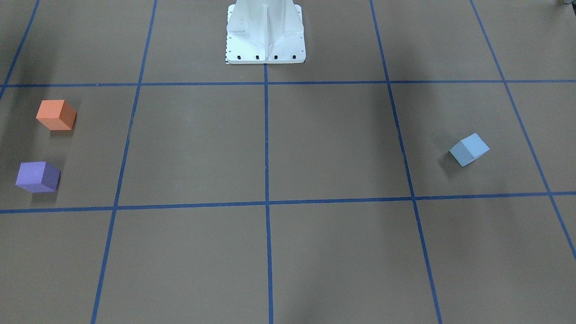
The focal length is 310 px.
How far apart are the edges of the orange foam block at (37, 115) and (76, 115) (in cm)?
8.9
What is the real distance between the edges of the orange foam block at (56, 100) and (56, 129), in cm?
8.4
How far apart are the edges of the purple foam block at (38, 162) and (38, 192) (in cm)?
8.3
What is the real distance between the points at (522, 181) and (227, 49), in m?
0.989
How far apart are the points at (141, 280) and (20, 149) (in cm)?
51.3
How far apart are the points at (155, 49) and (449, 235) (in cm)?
104.8
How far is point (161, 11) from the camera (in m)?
1.101
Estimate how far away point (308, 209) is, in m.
0.831
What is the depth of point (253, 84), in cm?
98.7
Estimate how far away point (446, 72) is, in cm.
105.8
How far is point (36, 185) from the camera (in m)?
0.780
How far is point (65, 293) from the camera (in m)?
0.722
